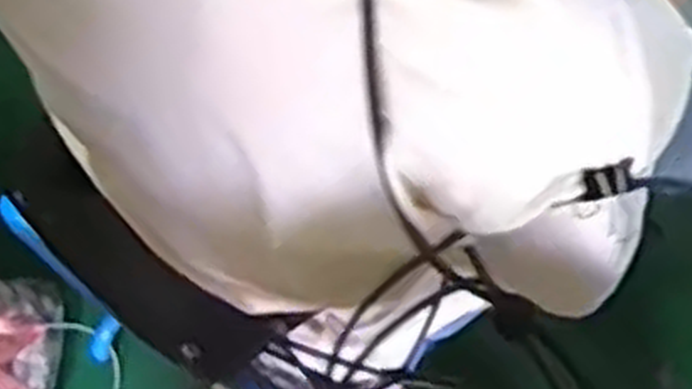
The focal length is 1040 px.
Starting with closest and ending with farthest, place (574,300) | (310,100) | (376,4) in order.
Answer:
(376,4), (310,100), (574,300)

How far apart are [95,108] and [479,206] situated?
0.228 meters

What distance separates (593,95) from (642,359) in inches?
40.75

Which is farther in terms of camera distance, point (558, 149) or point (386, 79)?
point (558, 149)

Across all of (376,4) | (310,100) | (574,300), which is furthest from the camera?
(574,300)

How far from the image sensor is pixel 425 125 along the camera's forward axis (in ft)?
1.417

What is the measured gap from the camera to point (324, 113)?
44.0cm

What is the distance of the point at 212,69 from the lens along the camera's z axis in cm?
46.3

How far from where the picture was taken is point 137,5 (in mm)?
469

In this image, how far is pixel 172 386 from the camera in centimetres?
136.6

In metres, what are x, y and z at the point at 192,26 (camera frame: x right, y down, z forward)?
(-0.066, -0.073, 0.452)

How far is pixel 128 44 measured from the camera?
1.634 feet

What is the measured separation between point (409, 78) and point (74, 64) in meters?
0.208

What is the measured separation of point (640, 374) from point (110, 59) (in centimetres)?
107.4

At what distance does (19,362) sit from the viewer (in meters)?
1.301

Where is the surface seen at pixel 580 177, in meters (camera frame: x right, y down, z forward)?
(0.105, -0.007, 0.485)

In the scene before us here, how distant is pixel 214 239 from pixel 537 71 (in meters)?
0.238

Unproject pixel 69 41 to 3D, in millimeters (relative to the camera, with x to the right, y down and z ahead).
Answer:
(-140, -78, 524)

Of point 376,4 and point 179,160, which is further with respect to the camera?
point 179,160

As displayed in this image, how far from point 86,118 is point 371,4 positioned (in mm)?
255

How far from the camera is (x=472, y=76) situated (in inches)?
16.62

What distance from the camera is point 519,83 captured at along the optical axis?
430mm

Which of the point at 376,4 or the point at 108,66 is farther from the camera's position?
the point at 108,66
